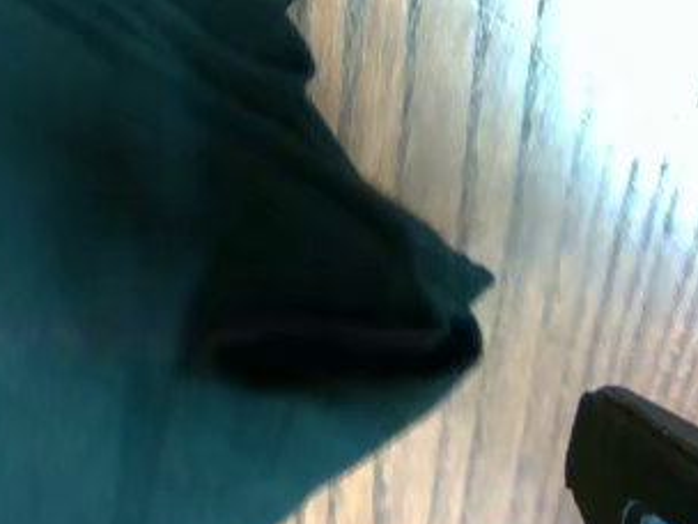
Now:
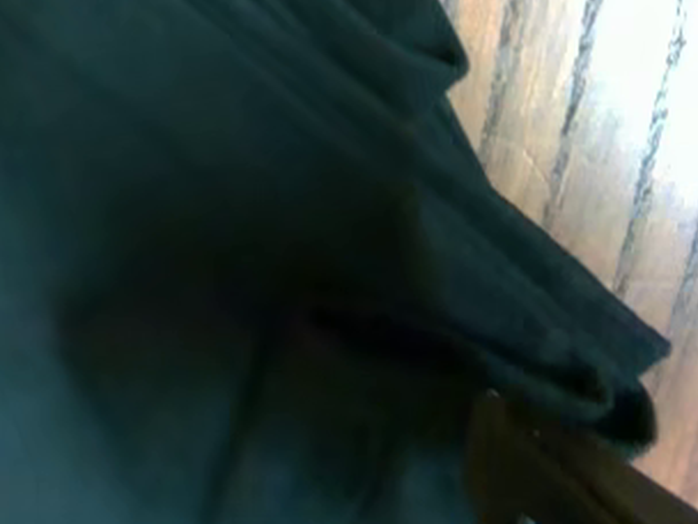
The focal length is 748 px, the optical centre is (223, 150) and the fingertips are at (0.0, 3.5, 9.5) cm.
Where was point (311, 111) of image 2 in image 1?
[192, 114]
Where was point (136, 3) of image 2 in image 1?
[43, 45]
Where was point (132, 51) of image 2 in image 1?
[44, 79]
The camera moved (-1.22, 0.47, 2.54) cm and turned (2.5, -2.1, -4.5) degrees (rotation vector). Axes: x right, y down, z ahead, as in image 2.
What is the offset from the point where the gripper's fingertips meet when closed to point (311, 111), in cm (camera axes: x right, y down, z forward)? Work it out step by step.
In image 1: (192, 114)
Lens distortion: small
Without the rotation = (192, 114) rotated by (-2.5, 2.1, 4.5) degrees = (221, 145)
Shift in x = 221 - 311 = -90 px
Pixels from centre = 221 - 223 = -2 px
Depth = (focal length * move right - pixels from centre * move ahead) / shift = (748 * (-1.22) - (-2) * 2.54) / (-90) = (-912.56 - (-5.08)) / (-90) = -907.48 / (-90) = 10.1 cm
Right of the camera = (x - centre x) * depth / focal length = (311 - 223) * 10.1 / 748 = 1.2 cm
Down from the camera = (y - centre y) * depth / focal length = (111 - 150) * 10.1 / 748 = -0.5 cm
Offset = (right, down, depth) - fingertips = (1.2, -0.5, 10.1) - (0.0, 3.5, 9.5) = (1.2, -4.0, 0.6) cm
Would closing now pinch that exact spot? no
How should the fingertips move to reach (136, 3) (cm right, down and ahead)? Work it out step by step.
In image 1: (43, 45)
Lens distortion: small
Without the rotation = (43, 45) rotated by (-2.5, 2.1, 4.5) degrees = (80, 66)
Shift in y = 66 - 3 = 63 px
Pixels from centre = 66 - 150 = -84 px
Depth = (focal length * move down - pixels from centre * move ahead) / shift = (748 * 0.47 - (-84) * 2.54) / 63 = (351.56 - (-213.36)) / 63 = 564.92 / 63 = 9.0 cm
Right of the camera = (x - centre x) * depth / focal length = (136 - 223) * 9.0 / 748 = -1.0 cm
Down from the camera = (y - centre y) * depth / focal length = (3 - 150) * 9.0 / 748 = -1.8 cm
Offset = (right, down, depth) - fingertips = (-1.0, -1.8, 9.0) - (0.0, 3.5, 9.5) = (-1.0, -5.3, -0.5) cm
Would closing now pinch that exact spot? no
